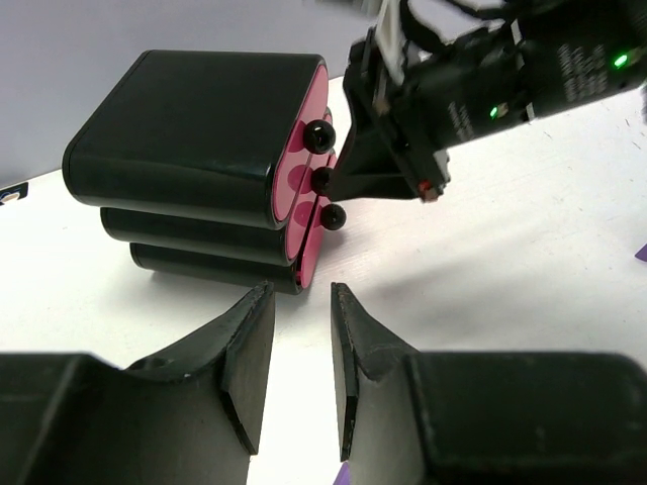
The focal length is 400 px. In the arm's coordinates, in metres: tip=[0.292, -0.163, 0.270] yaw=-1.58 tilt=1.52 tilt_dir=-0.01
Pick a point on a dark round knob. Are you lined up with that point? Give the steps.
Dark round knob: at (317, 131)
Where the gripper would land if lowered vertically: (335, 436)
Gap right in the picture: about -0.002 m
Gap up in the picture: about 0.210 m
Picture right, in the arm's axes = (cos(yaw), sin(yaw)) = (cos(-1.58), sin(-1.58)) = (-0.009, -1.000)
Picture up, in the arm's axes = (-sin(yaw), cos(yaw)) = (1.000, -0.009)
Move = gap right * picture right + gap up * picture up = -0.002 * (-0.009, -1.000) + 0.210 * (1.000, -0.009) = (0.210, 0.000) m
Goal = tip + move = (0.292, -0.163) + (0.210, 0.000) = (0.502, -0.163) m
Distance to move = sqrt(0.210^2 + 0.000^2) = 0.210 m
Lined up (within 0.02 m)? 0.210 >= 0.02, so no
